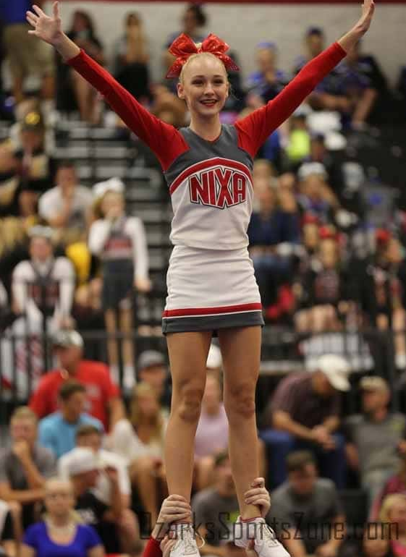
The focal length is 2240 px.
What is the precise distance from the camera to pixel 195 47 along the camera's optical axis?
8744 millimetres

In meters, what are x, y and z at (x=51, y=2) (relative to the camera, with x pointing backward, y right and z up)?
(-13.53, -0.91, 1.67)

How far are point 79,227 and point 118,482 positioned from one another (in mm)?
5079

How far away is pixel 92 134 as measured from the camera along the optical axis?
22569 millimetres

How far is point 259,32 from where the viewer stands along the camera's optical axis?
19755mm

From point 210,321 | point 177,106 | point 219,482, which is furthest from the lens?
point 177,106

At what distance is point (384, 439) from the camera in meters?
15.9

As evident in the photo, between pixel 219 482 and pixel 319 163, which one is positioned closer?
pixel 219 482

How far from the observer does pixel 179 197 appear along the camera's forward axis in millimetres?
8481

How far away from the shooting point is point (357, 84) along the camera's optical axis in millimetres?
23921

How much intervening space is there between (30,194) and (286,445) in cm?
469

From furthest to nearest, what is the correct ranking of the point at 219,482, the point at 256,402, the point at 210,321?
1. the point at 256,402
2. the point at 219,482
3. the point at 210,321

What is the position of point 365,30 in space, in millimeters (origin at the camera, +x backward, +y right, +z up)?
(-8940, 649, 988)

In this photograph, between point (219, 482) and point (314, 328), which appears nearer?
point (219, 482)

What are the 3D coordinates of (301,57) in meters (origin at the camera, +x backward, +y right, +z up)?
(-22.34, 0.98, 2.20)

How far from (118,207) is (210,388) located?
287 cm

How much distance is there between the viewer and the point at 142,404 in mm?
15019

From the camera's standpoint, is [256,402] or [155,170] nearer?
[256,402]

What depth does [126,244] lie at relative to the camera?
1727 cm

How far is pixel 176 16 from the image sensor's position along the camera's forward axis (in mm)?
21381

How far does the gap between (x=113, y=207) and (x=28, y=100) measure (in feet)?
13.8

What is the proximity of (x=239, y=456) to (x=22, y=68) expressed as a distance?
12481 mm

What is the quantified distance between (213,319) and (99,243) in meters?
8.97
